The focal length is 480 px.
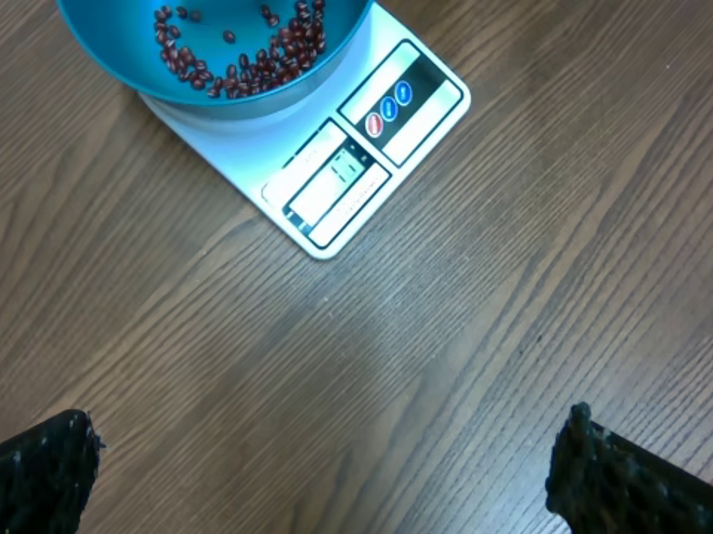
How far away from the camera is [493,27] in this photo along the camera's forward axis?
1.129ft

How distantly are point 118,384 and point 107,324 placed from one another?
0.135ft

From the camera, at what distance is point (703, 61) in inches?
13.69

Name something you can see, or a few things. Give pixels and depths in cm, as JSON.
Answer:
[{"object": "scale", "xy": [366, 156], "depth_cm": 31.4}]

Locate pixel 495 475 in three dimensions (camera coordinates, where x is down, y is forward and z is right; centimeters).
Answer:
(13.6, 31.8, 9.0)

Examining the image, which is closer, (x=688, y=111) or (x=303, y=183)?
(x=303, y=183)

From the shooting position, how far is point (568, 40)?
1.133ft

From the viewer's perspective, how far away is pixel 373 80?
0.315 meters

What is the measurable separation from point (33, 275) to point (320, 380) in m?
0.208

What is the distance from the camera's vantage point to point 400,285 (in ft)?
1.069

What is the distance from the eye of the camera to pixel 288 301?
12.64 inches

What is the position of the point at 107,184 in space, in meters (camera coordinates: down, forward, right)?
(-0.057, 0.323, -0.172)

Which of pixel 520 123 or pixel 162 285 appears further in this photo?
pixel 520 123

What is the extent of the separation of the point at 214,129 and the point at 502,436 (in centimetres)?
27.5

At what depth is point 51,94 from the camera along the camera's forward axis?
0.328m

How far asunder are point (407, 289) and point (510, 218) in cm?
8.5

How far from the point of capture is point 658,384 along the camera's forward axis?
328 millimetres
